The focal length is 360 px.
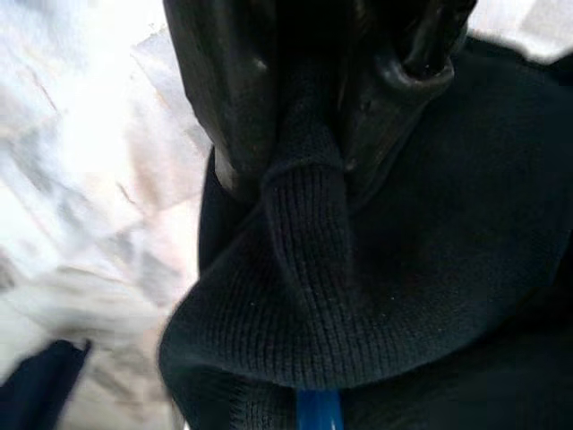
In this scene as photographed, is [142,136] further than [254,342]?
Yes

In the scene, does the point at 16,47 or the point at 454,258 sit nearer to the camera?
the point at 454,258

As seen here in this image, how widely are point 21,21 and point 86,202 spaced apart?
14.32 inches

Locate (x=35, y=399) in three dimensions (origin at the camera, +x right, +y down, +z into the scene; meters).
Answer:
(-0.557, 0.396, 0.783)

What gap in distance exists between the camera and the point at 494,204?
87 millimetres

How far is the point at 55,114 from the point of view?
0.715 m

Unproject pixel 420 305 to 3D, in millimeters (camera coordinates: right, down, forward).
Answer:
(25, 16, 67)

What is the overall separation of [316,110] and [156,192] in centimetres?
81.8

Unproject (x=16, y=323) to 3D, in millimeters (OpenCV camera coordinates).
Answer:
(-739, 280, 965)

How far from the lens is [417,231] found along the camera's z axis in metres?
0.080

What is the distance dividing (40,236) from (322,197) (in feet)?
3.243

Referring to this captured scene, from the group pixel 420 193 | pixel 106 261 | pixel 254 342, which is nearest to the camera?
pixel 254 342

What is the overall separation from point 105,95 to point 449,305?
0.793 m

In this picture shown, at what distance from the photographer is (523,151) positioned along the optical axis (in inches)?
3.76

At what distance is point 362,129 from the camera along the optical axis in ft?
0.208

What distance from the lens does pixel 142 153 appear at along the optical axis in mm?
771

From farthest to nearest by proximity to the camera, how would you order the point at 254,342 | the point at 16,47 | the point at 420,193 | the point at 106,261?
1. the point at 106,261
2. the point at 16,47
3. the point at 420,193
4. the point at 254,342

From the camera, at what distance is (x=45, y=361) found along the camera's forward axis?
2.708 feet

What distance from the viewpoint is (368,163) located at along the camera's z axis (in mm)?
70

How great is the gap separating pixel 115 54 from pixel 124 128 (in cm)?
14.3

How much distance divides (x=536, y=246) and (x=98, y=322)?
111.1 cm

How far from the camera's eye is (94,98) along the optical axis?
0.706m

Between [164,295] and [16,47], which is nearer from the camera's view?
[16,47]
